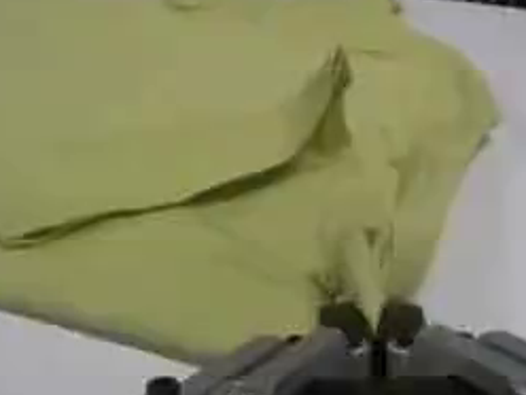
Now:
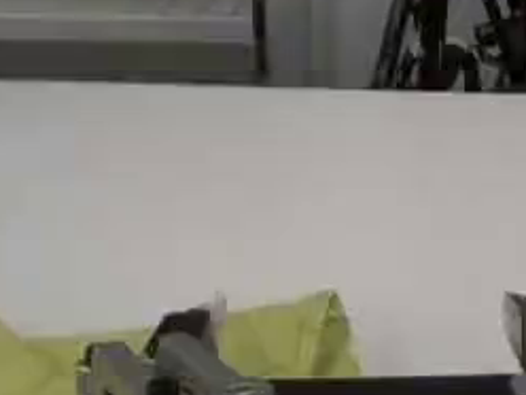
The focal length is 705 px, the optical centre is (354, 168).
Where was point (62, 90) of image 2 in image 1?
out of view
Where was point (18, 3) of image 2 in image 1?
out of view
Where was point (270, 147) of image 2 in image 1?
hidden
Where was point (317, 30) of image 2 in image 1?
out of view
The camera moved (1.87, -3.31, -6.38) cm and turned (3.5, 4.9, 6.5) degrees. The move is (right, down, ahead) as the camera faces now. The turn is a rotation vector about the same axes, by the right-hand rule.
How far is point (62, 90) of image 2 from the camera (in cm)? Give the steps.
In image 1: out of view, so can't triangulate
Depth by eye ~ 62.6 cm
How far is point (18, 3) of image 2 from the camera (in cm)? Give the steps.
In image 1: out of view, so can't triangulate
Depth by eye ~ 115.2 cm
